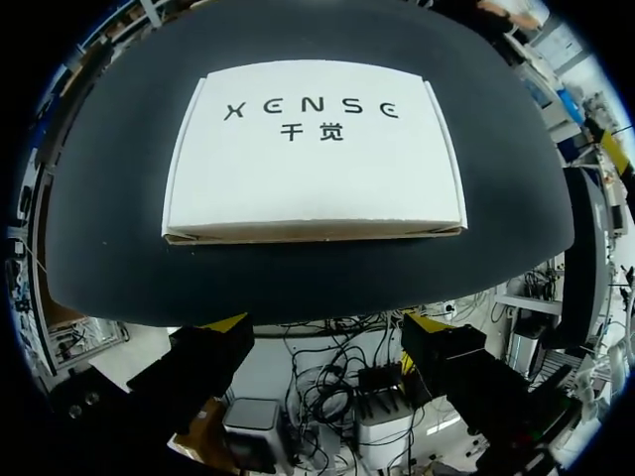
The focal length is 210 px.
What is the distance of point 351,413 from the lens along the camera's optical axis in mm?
739

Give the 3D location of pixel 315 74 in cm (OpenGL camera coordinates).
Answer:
(-0.9, 12.4, -11.4)

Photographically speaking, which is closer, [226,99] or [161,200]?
[226,99]

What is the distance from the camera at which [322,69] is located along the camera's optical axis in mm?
116

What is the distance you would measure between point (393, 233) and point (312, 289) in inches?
2.76

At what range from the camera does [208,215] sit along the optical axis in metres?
0.102

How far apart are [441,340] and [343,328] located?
84.9cm

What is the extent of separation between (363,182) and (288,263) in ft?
0.256

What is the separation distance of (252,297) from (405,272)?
4.72 inches

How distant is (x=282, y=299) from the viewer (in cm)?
14.8

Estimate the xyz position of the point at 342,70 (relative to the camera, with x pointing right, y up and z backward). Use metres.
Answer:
(0.012, 0.133, -0.118)

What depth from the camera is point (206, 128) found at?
0.104 metres

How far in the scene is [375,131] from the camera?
0.116 m

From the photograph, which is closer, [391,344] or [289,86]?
[289,86]

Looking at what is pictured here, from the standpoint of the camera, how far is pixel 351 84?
0.382 feet

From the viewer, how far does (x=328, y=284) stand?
15.2 cm

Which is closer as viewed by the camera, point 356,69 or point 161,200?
point 356,69
